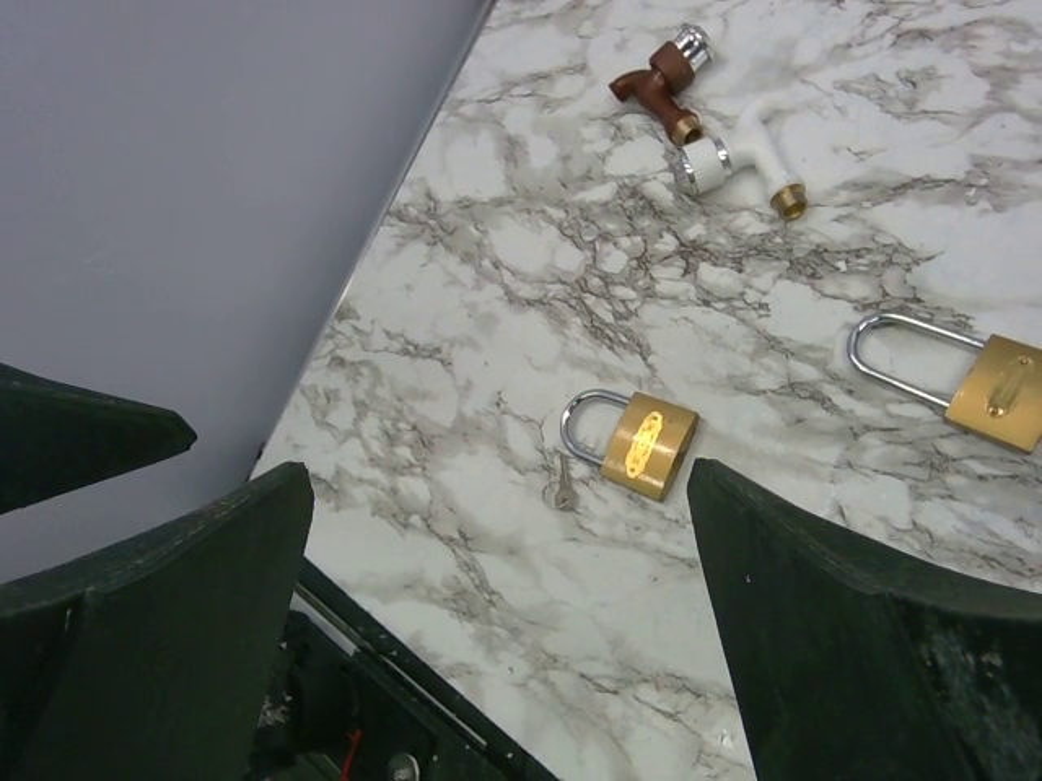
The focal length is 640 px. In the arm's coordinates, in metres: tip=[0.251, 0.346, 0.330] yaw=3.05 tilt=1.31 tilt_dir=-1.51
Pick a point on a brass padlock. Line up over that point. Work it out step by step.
Brass padlock: at (648, 443)
Where the gripper would land: (766, 592)
Error right in the image: about -0.061 m
Error up in the image: about 0.102 m
Image right, in the arm's axes = (cos(yaw), sin(yaw)) = (cos(3.05), sin(3.05)) = (-0.996, 0.091)
Image up, in the arm's axes = (-sin(yaw), cos(yaw)) = (-0.091, -0.996)
Move = error right * image right + error up * image up = -0.061 * (-0.996, 0.091) + 0.102 * (-0.091, -0.996) = (0.051, -0.107) m
Target = tip + move = (0.251, 0.346) + (0.051, -0.107) = (0.302, 0.239) m
Distance to move = sqrt(0.051^2 + (-0.107)^2) = 0.119 m
Lined up already (within 0.02 m)? 0.119 >= 0.02, so no
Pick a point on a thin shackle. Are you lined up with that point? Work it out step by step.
Thin shackle: at (888, 318)
Where the gripper would land: (766, 592)
Error right in the image: about 0.101 m
Error up in the image: about 0.159 m
Image right, in the arm's axes = (cos(yaw), sin(yaw)) = (cos(3.05), sin(3.05)) = (-0.996, 0.091)
Image up, in the arm's axes = (-sin(yaw), cos(yaw)) = (-0.091, -0.996)
Move = error right * image right + error up * image up = 0.101 * (-0.996, 0.091) + 0.159 * (-0.091, -0.996) = (-0.115, -0.149) m
Target = tip + move = (0.251, 0.346) + (-0.115, -0.149) = (0.136, 0.197) m
Distance to move = sqrt((-0.115)^2 + (-0.149)^2) = 0.188 m
Lined up (within 0.02 m)? 0.188 >= 0.02, so no
